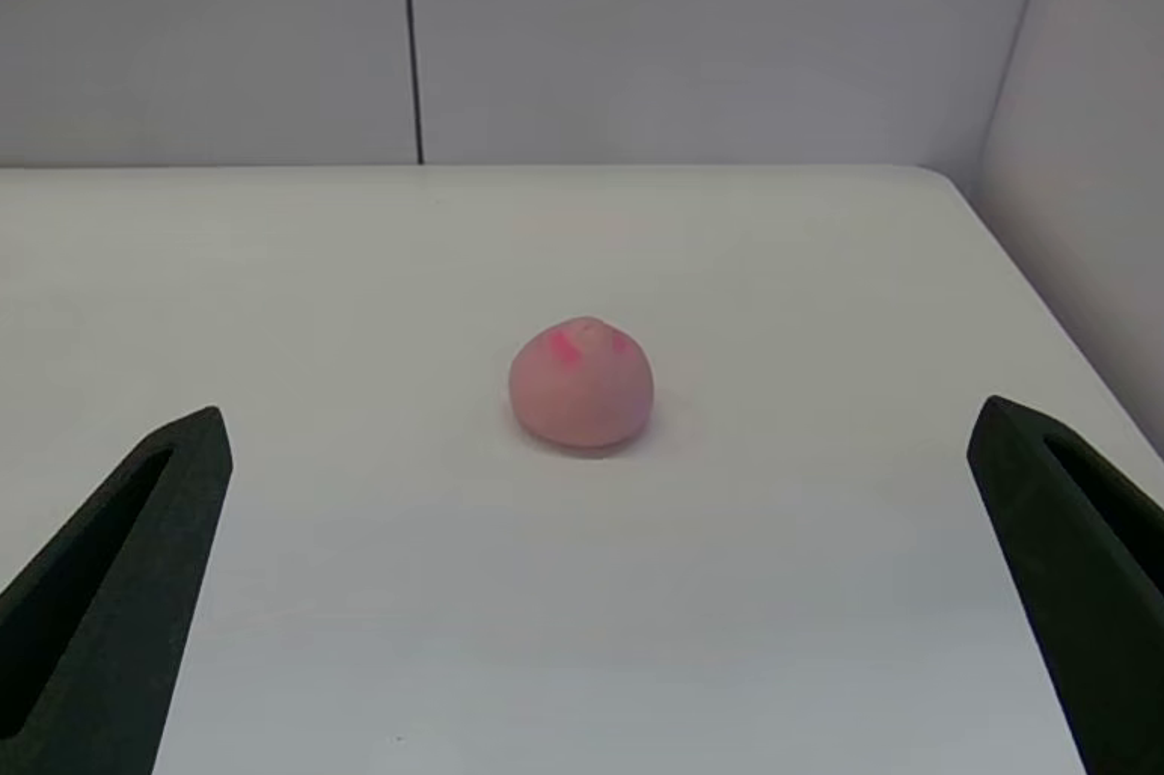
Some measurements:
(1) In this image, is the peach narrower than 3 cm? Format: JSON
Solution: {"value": false}
